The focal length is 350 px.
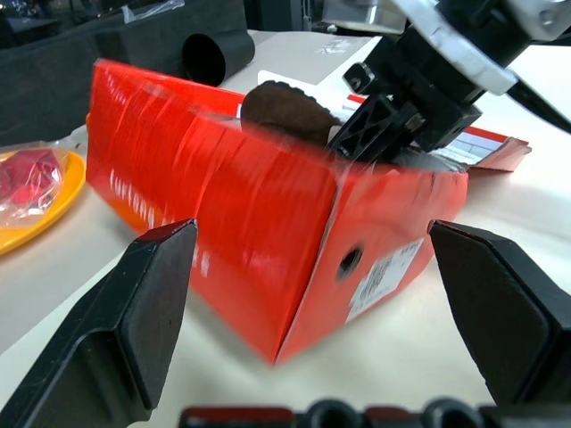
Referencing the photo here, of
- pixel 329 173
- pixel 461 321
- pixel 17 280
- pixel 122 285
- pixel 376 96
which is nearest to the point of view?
pixel 122 285

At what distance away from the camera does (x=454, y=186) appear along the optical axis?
165 mm

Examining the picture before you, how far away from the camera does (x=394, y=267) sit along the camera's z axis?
17.1cm

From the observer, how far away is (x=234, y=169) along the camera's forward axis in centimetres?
13.8

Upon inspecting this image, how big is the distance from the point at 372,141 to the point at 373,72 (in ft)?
0.12

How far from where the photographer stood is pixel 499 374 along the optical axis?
71 mm

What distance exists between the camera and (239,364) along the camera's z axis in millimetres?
194

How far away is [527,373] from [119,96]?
23.4 centimetres

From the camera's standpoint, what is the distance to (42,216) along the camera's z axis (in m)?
0.32

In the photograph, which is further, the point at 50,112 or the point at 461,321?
the point at 50,112

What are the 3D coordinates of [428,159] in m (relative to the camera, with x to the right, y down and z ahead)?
(0.071, -0.027, 0.175)

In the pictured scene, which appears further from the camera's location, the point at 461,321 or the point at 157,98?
the point at 157,98

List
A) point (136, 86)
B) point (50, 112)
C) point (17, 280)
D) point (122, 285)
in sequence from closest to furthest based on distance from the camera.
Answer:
point (122, 285) → point (136, 86) → point (17, 280) → point (50, 112)

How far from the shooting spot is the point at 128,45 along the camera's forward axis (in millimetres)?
466

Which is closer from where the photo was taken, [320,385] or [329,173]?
[329,173]

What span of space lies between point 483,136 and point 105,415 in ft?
1.12

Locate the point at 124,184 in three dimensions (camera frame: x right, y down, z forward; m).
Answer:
(-0.100, -0.018, 0.217)

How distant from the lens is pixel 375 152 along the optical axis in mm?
166

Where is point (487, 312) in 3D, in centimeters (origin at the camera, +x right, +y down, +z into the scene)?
(4.3, 2.1, 7.6)

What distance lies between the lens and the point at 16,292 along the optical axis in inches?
10.38

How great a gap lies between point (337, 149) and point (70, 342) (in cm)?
14.3

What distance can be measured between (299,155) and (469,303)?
0.07 m

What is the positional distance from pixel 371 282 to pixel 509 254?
0.09 metres
